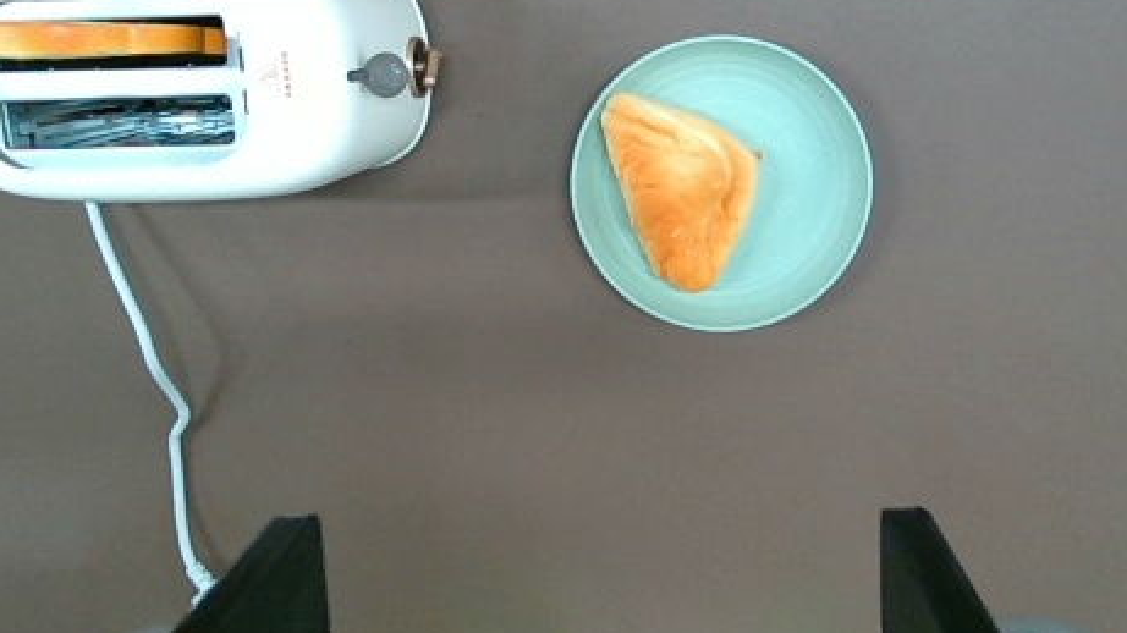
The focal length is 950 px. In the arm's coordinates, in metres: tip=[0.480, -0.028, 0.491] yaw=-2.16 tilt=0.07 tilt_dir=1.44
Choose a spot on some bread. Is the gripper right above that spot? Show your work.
Bread: at (685, 177)
Spot straight below the gripper: (704, 149)
Gap right in the image ≈ -0.012 m
Gap up in the image ≈ -0.016 m
Image right, in the arm's axes = (cos(yaw), sin(yaw)) = (cos(-2.16), sin(-2.16)) = (-0.556, -0.831)
Image up, in the arm's axes = (-sin(yaw), cos(yaw)) = (0.831, -0.556)
Move = gap right × image right + gap up × image up = -0.012 × (-0.556, -0.831) + (-0.016) × (0.831, -0.556) = (-0.007, 0.019) m
New position = tip + move = (0.480, -0.028) + (-0.007, 0.019) = (0.473, -0.009) m
Length of the move = √((-0.007)² + 0.019²) = 0.02025 m
Lined up (within 0.02 m)? 0.02025 ≥ 0.02, so no
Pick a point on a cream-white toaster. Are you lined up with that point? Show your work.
Cream-white toaster: at (294, 86)
Spot straight below the gripper: (704, 149)
Gap right in the image ≈ -0.205 m
Gap up in the image ≈ 0.053 m
Image right, in the arm's axes = (cos(yaw), sin(yaw)) = (cos(-2.16), sin(-2.16)) = (-0.556, -0.831)
Image up, in the arm's axes = (-sin(yaw), cos(yaw)) = (0.831, -0.556)
Move = gap right × image right + gap up × image up = -0.205 × (-0.556, -0.831) + 0.053 × (0.831, -0.556) = (0.158, 0.141) m
New position = tip + move = (0.480, -0.028) + (0.158, 0.141) = (0.638, 0.113) m
Length of the move = √(0.158² + 0.141²) = 0.212 m
Lined up (within 0.02 m)? 0.212 ≥ 0.02, so no
